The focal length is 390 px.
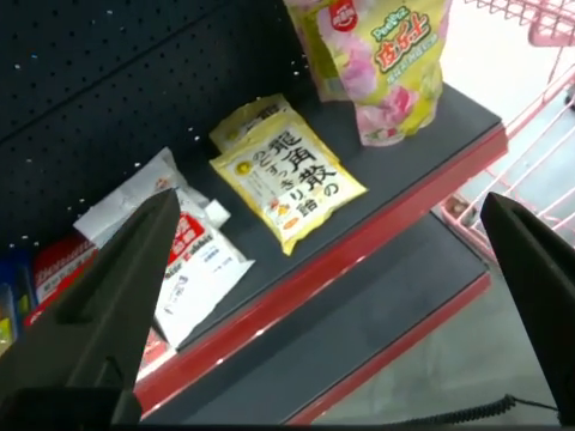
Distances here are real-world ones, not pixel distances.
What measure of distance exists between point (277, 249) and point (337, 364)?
0.400 m

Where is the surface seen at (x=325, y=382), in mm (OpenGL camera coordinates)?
(76, -332, -778)

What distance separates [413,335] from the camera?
0.800 m

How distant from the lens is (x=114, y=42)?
1.638 feet

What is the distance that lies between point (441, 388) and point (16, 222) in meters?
0.837

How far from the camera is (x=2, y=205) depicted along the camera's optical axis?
552mm

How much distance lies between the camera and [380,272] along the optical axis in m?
0.857

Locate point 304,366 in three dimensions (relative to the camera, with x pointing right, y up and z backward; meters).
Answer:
(0.037, -0.309, -0.801)

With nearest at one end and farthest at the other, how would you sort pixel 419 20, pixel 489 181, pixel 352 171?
pixel 419 20 → pixel 352 171 → pixel 489 181

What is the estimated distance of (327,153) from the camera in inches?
21.47

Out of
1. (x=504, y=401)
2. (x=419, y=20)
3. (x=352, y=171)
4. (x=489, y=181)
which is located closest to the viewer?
(x=419, y=20)

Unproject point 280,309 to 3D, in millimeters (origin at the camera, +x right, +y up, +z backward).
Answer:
(-7, -119, -500)

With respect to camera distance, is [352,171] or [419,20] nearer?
[419,20]

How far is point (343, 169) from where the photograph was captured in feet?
1.732

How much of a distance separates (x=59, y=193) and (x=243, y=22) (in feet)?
1.170

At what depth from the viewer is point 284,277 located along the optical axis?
0.488 metres

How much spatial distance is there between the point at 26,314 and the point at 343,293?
1.854 ft

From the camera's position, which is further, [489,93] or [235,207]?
[489,93]

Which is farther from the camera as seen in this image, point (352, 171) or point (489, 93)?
point (489, 93)

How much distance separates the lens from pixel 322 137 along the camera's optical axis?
0.582m

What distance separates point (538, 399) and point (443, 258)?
33.6 centimetres

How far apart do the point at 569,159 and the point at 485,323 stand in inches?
19.07

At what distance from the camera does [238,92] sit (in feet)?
2.052
